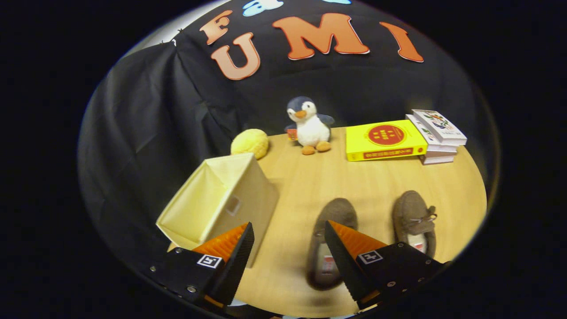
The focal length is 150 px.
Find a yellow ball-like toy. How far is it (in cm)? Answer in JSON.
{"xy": [250, 142], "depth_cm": 54.7}
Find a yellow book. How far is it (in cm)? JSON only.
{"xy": [384, 139], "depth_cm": 37.7}
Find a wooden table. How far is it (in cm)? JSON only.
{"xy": [310, 177], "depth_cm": 43.8}
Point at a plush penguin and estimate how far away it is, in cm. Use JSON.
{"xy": [310, 126], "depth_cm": 48.1}
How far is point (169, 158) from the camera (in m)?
0.713
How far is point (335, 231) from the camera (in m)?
0.115
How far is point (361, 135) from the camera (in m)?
0.447
